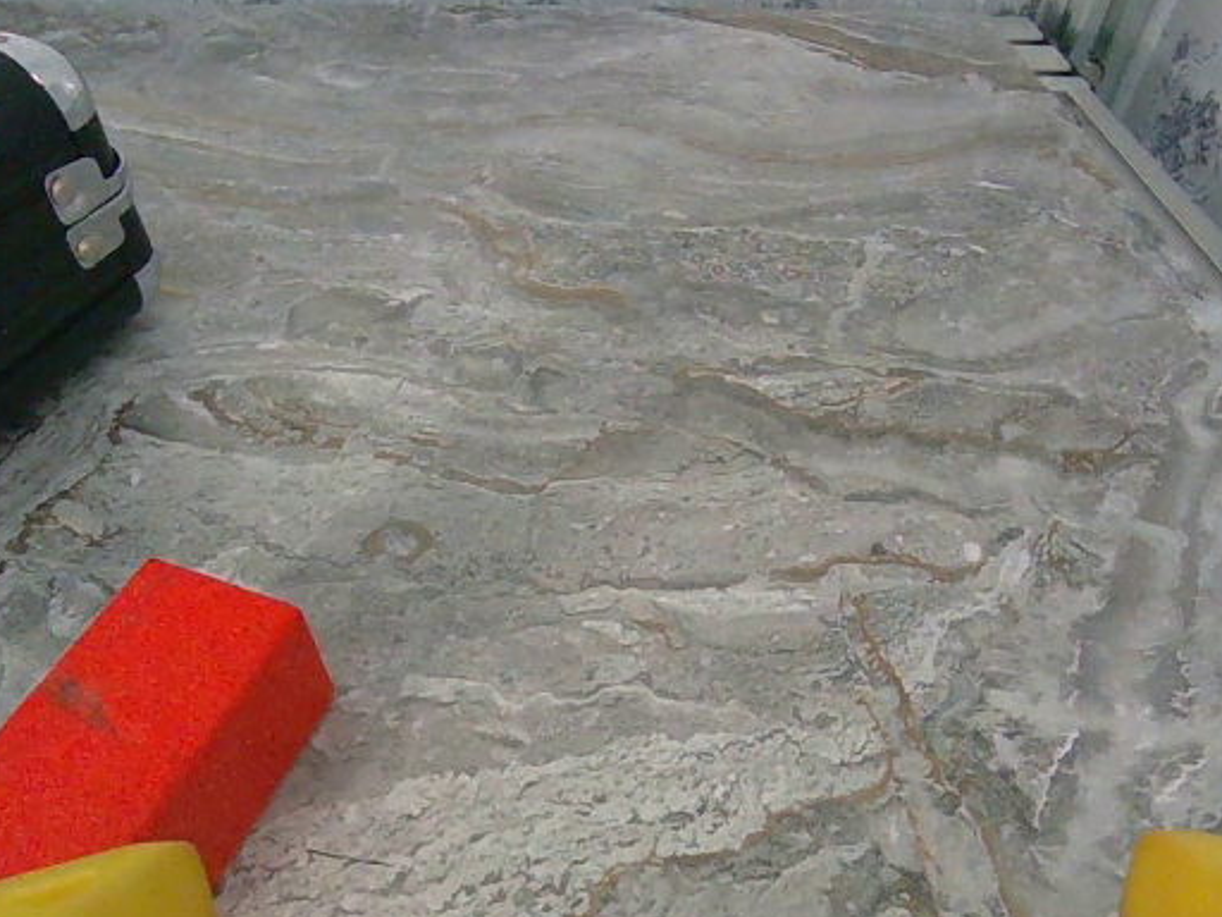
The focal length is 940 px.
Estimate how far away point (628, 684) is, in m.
0.178
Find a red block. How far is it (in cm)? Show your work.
Position in the image: (165, 727)
Edges: (26, 697), (223, 871)
Size in pixels = √((223 - 26)² + (871 - 697)²) = 263 px
Real size ≈ 4.0 cm
Distance = focal length · real size / size in pixels = 940 · 4.0 / 263 = 14.3 cm
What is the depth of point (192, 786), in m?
0.134
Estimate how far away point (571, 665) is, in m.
0.180
